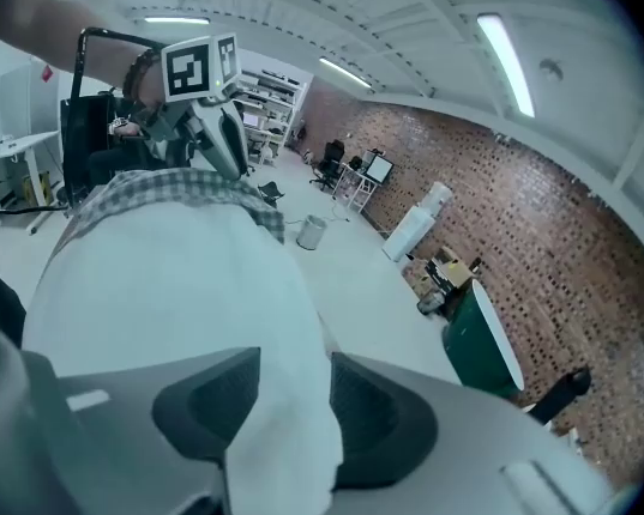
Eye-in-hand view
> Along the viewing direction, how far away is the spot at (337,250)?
~2.17 m.
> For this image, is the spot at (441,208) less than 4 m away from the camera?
Yes.
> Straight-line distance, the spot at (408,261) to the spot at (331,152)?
~2.72 m.
